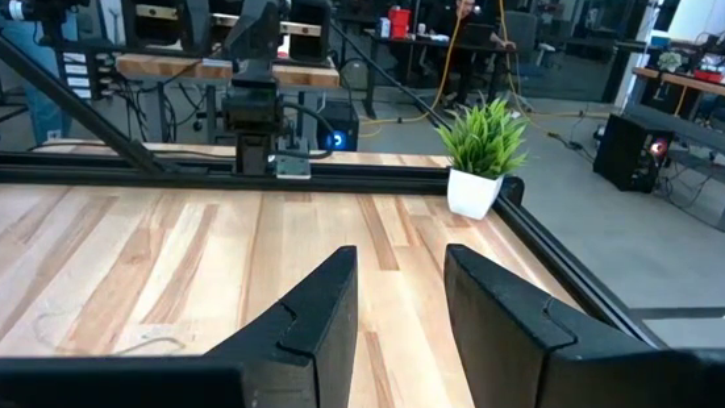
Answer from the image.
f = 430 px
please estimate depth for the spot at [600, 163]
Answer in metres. ~3.37m
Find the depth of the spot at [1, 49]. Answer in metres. ~0.52m
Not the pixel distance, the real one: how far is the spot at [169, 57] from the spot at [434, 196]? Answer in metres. ~1.37m
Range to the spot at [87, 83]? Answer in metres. ~1.61m
